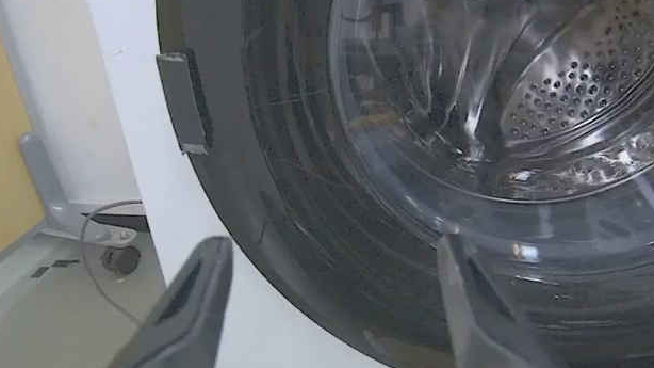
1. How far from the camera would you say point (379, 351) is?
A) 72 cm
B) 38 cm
B
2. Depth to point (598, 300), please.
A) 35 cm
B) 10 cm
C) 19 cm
A
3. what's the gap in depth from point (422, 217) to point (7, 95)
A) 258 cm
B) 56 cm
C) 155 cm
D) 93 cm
B
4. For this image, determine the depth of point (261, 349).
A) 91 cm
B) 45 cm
B
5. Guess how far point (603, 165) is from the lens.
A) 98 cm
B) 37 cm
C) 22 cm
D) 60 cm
B
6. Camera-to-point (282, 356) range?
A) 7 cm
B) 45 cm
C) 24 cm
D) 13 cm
B
